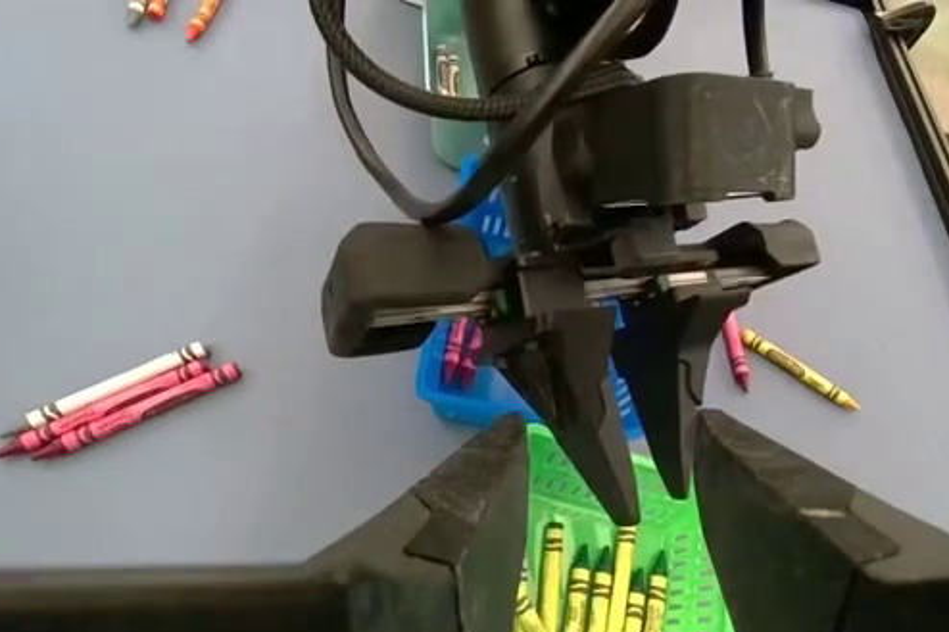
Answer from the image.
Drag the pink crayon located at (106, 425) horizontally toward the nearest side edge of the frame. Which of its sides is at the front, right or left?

Left.

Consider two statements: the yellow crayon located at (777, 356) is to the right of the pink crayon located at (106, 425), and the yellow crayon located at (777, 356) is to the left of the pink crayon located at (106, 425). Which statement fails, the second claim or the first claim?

The second claim.

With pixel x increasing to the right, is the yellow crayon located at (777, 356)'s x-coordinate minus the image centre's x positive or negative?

Positive.

